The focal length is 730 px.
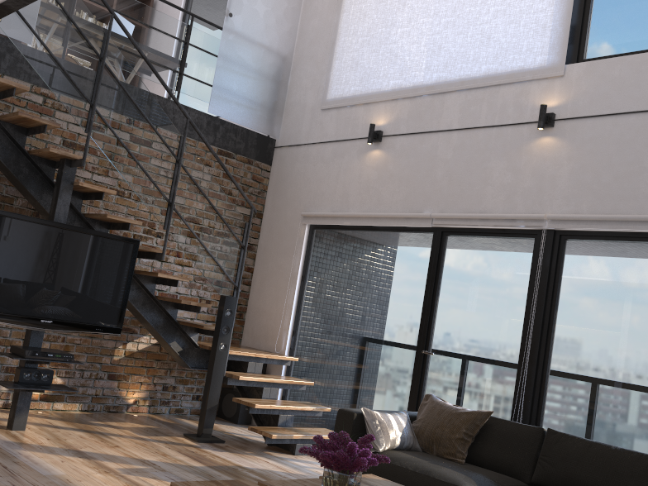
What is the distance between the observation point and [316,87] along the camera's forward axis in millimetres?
7531

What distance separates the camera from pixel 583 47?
549 cm

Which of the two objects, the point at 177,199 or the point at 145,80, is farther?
the point at 145,80

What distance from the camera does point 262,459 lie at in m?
5.63

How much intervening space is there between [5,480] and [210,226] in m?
2.72

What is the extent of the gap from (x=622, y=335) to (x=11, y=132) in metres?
4.56

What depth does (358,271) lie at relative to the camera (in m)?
6.71

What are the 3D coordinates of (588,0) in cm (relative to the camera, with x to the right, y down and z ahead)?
(198, -182, 554)

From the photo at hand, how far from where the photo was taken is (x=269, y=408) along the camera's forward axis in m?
6.05

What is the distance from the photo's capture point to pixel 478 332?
225 inches

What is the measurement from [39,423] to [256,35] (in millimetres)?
4279

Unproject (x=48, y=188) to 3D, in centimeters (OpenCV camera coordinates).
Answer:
(-214, -43, 567)

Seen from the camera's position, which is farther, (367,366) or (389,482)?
(367,366)

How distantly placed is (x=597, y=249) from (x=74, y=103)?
3.86 m

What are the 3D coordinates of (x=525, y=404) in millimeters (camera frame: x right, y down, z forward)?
(1440, 1157, 5255)

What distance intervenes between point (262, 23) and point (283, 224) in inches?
82.3

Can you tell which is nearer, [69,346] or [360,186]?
[69,346]

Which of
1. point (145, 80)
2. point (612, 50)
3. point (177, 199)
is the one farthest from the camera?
point (145, 80)

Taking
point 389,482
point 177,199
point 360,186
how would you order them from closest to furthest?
point 389,482 < point 177,199 < point 360,186

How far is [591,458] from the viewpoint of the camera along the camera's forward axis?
431 cm

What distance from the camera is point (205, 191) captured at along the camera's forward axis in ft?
20.0

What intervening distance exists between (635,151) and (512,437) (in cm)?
210

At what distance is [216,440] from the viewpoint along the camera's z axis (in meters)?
6.03
